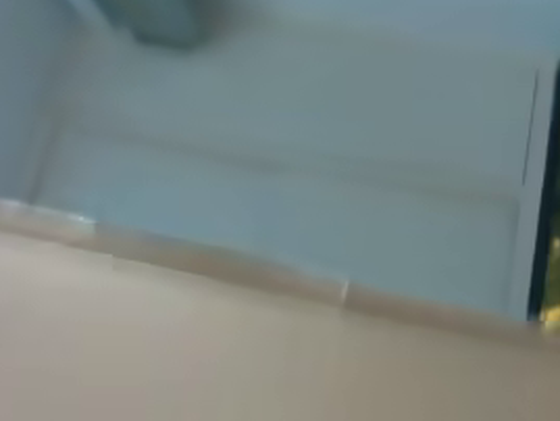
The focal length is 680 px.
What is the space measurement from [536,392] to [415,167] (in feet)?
5.766

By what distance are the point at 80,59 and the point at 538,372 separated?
2.397 metres

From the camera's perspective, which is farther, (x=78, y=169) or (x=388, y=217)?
(x=78, y=169)

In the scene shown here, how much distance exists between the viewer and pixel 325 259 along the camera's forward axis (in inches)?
92.03

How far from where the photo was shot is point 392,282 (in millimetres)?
2267

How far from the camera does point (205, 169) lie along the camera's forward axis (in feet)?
8.255

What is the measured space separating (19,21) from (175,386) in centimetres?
210.2

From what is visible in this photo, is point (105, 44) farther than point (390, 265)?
Yes

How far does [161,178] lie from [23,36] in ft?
2.138

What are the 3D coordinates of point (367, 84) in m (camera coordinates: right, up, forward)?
(0.328, 0.464, 2.494)

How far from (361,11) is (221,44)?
0.542 meters

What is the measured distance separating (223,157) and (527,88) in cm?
113.2

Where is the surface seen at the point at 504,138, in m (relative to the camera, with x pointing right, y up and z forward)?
(0.803, 0.260, 2.331)

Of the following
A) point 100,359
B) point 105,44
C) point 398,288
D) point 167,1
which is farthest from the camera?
point 105,44

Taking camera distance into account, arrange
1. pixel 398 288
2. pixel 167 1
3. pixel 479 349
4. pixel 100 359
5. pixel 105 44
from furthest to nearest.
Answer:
pixel 105 44, pixel 167 1, pixel 398 288, pixel 100 359, pixel 479 349

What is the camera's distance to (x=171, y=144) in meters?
2.566

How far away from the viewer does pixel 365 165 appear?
240.7cm

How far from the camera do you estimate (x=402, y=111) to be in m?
2.437

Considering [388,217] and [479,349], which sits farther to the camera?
[388,217]

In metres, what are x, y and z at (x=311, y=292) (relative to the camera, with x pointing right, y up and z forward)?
(0.035, -0.087, 0.722)

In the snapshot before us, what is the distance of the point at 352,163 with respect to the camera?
2417mm

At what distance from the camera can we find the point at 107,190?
8.376 feet

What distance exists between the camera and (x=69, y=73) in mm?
2709
